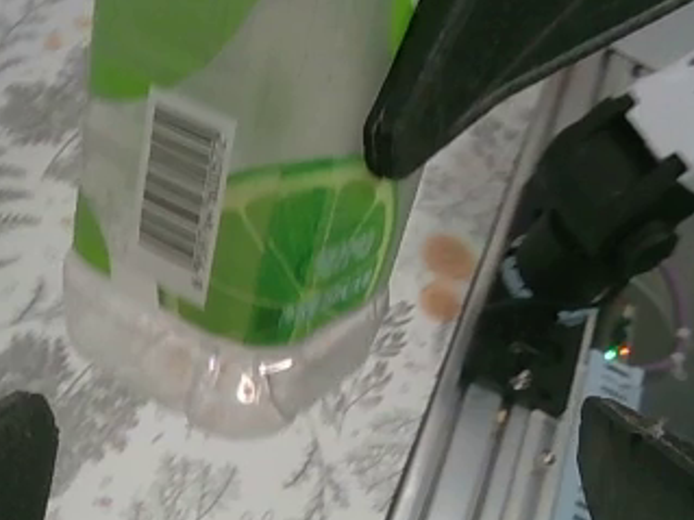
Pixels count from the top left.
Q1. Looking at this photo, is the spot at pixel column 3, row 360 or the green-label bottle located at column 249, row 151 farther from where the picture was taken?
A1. spot at pixel column 3, row 360

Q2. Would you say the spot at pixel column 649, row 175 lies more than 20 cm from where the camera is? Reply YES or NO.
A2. YES

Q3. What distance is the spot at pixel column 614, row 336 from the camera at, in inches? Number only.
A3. 24

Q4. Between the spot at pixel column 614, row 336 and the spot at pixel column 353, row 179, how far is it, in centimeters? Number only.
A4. 50

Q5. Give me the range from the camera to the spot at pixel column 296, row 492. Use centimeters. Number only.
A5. 46

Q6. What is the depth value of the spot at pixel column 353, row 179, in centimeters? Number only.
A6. 14

